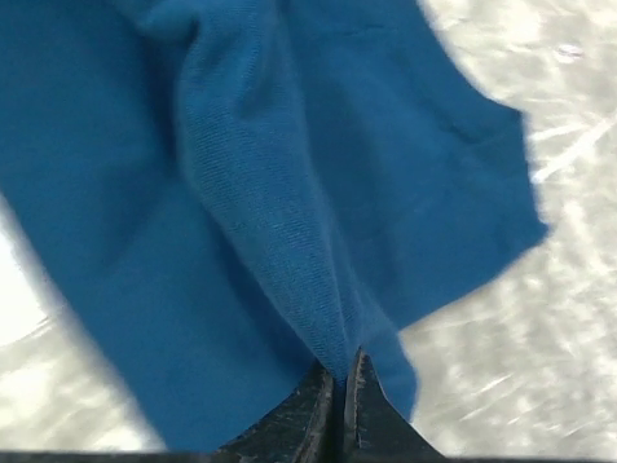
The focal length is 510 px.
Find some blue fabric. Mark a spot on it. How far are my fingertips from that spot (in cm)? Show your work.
Where the fingertips would meet: pixel (343, 365), depth ≈ 14.9 cm
Blue fabric: pixel (184, 211), depth ≈ 21.0 cm
Ahead = object depth - fingertip depth = 21.0 - 14.9 = 6.1 cm
Right of the fingertips ≈ -6.8 cm
Down from the fingertips ≈ -5.6 cm
Total distance = √(ahead² + right² + down²) = √(6.1² + (-6.8)² + (-5.6)²) = 10.7 cm
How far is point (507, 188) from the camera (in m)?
0.264
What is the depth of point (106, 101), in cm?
20.7
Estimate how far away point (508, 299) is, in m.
0.280
